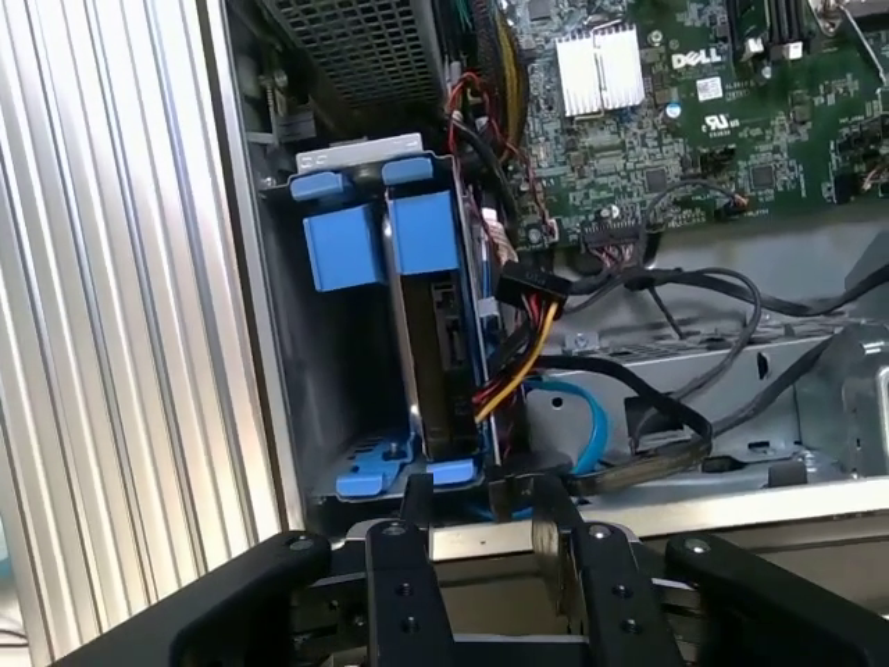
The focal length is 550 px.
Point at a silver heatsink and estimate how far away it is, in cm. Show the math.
Pixel: (600, 72)
Opposite edges: (560, 77), (640, 66)
Span in pixels = sqrt((640 - 560)^2 + (77 - 66)^2) = 81 px
True span ≈ 4.4 cm
Depth = focal length * true span / span in pixels = 550 * 4.4 / 81 = 29.9 cm
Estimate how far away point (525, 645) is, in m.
0.08
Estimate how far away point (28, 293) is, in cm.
37.8
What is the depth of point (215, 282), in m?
0.36
